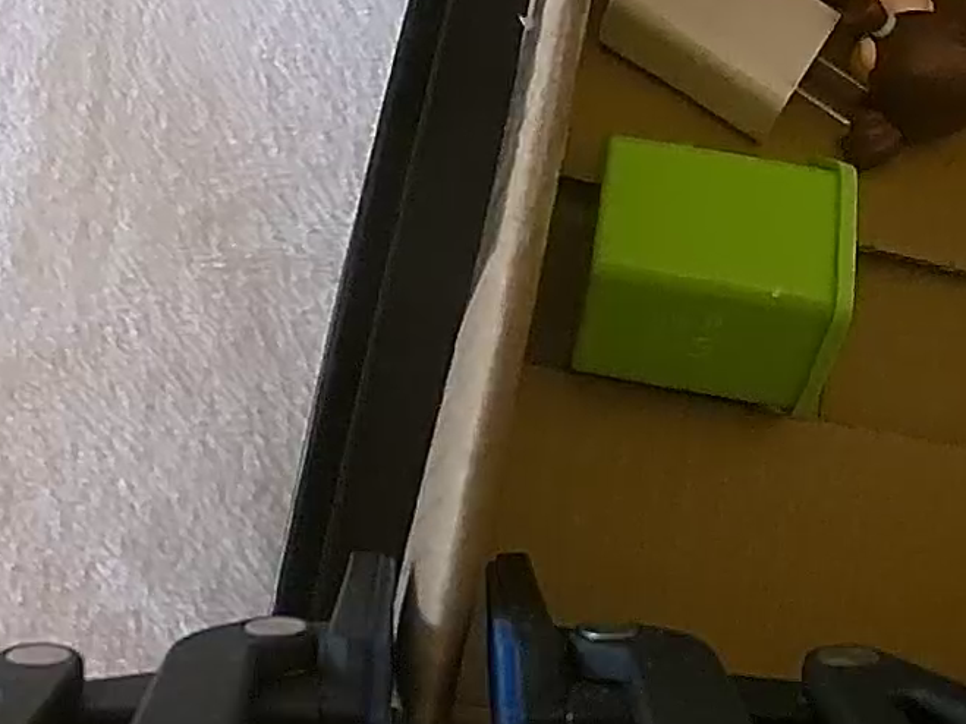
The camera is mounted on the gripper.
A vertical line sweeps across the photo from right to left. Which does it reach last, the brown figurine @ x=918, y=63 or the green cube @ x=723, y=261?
The green cube

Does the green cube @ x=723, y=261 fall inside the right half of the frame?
Yes

